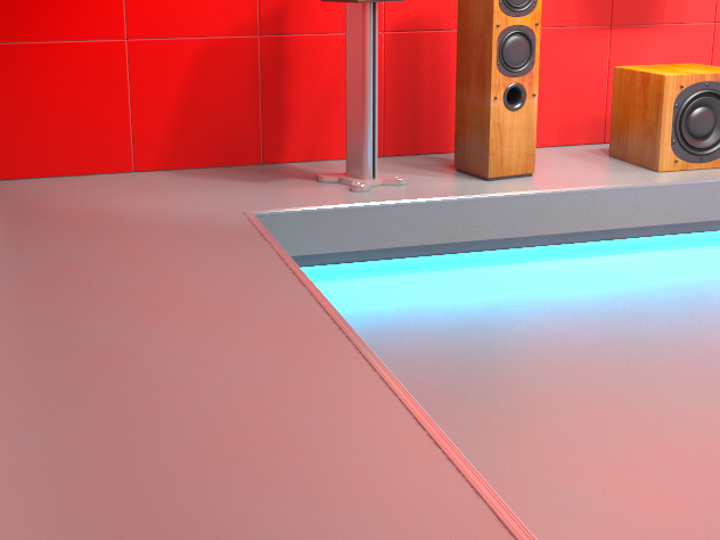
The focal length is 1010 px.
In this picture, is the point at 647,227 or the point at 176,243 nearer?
the point at 176,243

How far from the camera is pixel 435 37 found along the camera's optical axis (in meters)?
4.02

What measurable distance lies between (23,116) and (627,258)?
223 centimetres

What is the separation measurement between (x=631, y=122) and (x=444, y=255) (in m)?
0.95

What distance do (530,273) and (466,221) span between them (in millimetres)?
275

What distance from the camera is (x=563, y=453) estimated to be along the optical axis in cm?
217

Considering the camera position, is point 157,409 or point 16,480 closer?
point 16,480

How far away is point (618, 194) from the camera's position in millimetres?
3545

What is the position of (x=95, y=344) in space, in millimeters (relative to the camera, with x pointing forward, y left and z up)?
(2081, 548, -154)

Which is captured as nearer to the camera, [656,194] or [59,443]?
[59,443]

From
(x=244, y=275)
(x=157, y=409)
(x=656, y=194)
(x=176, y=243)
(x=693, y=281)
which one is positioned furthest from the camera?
(x=656, y=194)

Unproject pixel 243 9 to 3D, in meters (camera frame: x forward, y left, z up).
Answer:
(3.76, 0.44, 0.98)

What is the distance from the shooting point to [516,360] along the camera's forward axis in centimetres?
267

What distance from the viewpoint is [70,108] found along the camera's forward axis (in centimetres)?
367

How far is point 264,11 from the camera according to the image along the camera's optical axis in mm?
3783

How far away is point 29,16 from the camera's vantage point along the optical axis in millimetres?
3538

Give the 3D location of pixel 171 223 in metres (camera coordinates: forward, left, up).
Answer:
(3.05, 0.57, 0.14)

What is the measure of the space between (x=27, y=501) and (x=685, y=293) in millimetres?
2310

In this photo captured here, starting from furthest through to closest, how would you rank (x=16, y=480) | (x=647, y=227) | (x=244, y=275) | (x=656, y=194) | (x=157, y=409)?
1. (x=647, y=227)
2. (x=656, y=194)
3. (x=244, y=275)
4. (x=157, y=409)
5. (x=16, y=480)

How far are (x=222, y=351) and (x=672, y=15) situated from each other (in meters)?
3.04

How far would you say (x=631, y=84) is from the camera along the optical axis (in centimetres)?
388

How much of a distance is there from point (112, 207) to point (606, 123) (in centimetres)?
220

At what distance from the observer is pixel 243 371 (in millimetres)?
1946
